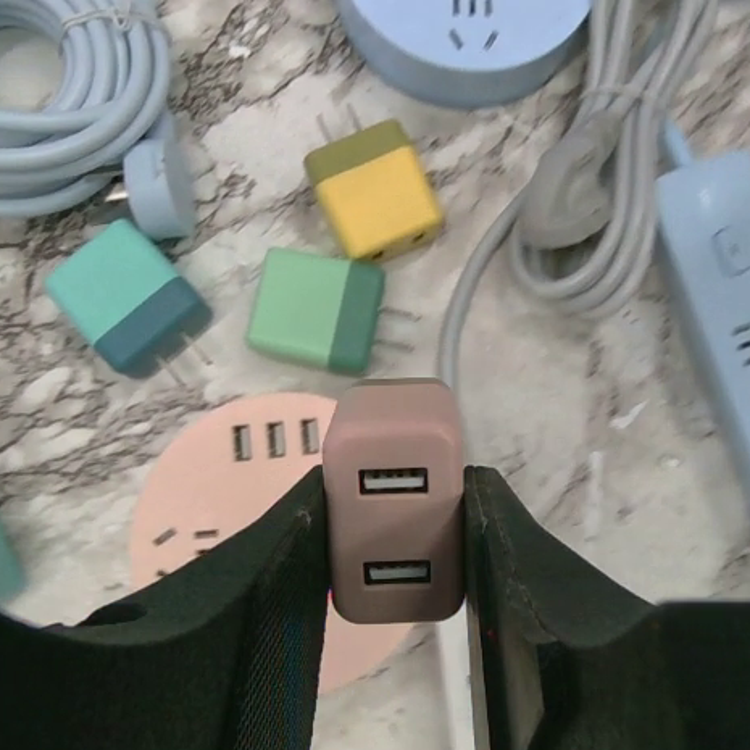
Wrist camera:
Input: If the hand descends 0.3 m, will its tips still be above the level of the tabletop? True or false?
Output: false
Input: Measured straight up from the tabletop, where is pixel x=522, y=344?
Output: 0.000 m
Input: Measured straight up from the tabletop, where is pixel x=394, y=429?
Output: 0.157 m
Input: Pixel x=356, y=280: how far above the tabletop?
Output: 0.027 m
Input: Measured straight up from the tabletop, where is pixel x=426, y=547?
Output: 0.153 m
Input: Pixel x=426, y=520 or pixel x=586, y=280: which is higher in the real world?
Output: pixel x=426, y=520
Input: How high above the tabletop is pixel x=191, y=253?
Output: 0.000 m
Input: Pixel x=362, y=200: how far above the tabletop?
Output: 0.026 m
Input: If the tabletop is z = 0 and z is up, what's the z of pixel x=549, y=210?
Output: 0.043 m
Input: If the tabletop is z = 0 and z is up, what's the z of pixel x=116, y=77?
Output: 0.033 m
